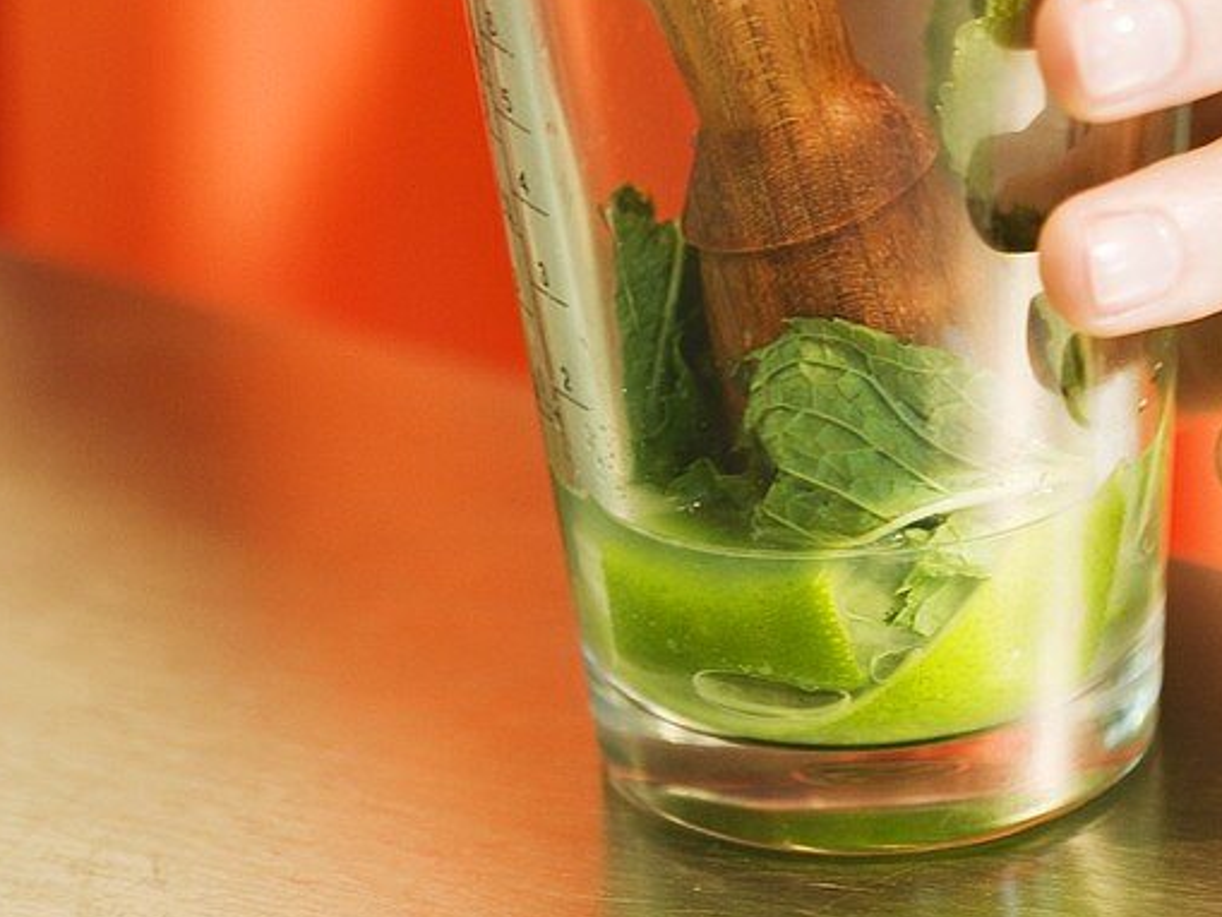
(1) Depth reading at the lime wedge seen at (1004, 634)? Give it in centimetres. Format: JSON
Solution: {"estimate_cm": 50.0}
